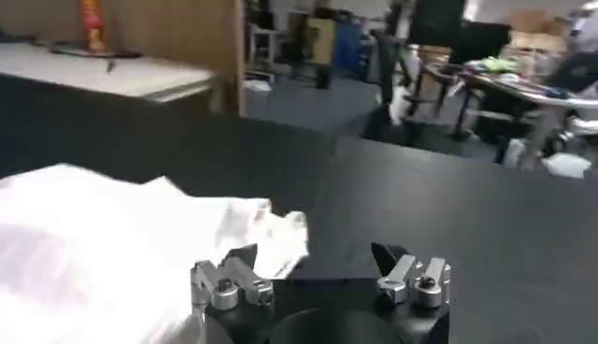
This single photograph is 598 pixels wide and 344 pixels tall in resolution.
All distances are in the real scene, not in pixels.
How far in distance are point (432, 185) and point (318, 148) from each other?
0.626ft

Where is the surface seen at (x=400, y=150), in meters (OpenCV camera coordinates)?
(0.179, -0.045, 0.550)

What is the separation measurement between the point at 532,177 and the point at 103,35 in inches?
68.21

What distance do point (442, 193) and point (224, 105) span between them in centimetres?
103.9

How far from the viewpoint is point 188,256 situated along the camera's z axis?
233 millimetres

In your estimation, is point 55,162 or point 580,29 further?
point 580,29

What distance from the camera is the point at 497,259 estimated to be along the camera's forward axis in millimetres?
298

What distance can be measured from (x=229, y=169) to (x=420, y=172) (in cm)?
28.7

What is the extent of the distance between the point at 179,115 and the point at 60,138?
0.683 ft

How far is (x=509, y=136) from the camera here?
2.169 m

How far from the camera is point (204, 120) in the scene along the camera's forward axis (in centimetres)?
60.0

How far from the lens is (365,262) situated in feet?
0.909

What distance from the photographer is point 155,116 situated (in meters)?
0.593

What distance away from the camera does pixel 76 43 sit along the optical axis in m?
1.401

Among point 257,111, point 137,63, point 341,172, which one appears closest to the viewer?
point 341,172

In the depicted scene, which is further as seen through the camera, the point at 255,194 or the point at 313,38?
the point at 313,38

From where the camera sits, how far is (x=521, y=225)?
35.8 cm

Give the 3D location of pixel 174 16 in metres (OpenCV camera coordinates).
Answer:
(-0.572, -0.718, 1.359)

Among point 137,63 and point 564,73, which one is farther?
point 564,73

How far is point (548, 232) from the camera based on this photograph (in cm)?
35.2

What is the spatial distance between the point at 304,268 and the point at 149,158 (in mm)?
290

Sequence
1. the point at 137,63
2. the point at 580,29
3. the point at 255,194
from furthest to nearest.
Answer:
the point at 580,29
the point at 137,63
the point at 255,194

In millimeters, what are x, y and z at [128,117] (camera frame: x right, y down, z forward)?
(-326, -111, 571)
